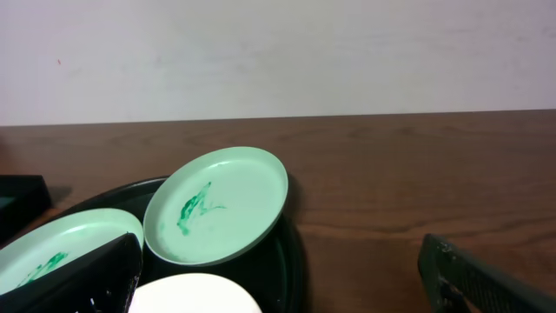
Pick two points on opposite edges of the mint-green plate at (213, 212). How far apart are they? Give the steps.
Real size: about 17.9 cm
Edges: (146, 242), (286, 172)
Size in the image = sqrt((286 - 146)^2 + (242 - 172)^2) = 157 px
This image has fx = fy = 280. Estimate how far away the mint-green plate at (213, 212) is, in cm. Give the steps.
Depth = focal length * real size / size in the image = 280 * 17.9 / 157 = 31.9 cm
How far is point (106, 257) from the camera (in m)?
0.077
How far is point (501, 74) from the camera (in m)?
0.501
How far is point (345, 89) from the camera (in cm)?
57.3
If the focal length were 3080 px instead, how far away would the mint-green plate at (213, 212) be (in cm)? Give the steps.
Depth = focal length * real size / size in the image = 3080 * 17.9 / 157 = 351.2 cm
